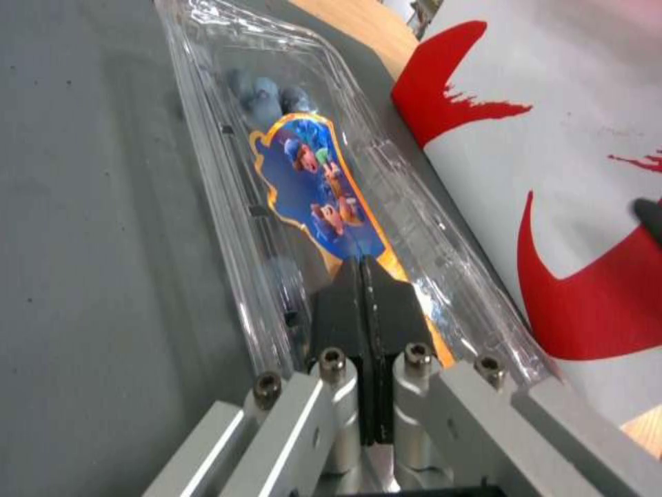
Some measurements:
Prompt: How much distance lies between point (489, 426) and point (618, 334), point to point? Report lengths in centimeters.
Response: 21.1 cm

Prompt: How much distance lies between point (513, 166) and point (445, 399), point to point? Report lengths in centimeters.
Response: 22.5 cm

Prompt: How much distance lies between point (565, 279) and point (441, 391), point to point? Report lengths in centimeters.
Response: 20.7 cm

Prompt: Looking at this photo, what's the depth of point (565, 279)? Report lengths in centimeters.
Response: 23.7 cm

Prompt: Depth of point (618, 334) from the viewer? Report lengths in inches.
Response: 8.5 in

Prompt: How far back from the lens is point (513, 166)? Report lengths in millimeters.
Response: 261 mm

